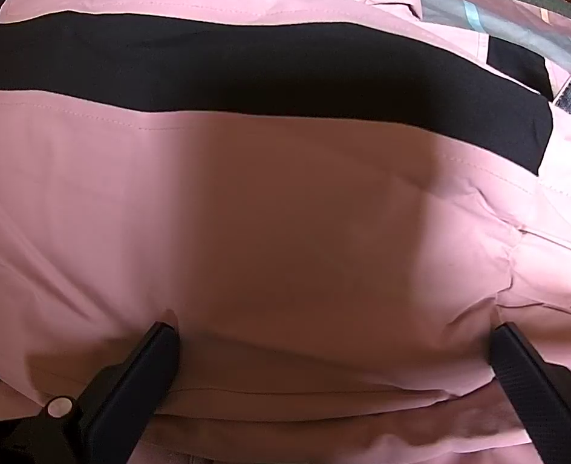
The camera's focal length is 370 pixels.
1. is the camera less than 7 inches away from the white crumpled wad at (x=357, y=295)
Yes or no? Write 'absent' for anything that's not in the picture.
absent
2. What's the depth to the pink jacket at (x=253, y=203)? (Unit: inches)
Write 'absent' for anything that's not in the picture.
4.2 inches.
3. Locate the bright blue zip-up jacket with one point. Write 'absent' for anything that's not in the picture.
absent
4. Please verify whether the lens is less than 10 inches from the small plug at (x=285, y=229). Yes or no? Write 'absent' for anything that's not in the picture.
absent
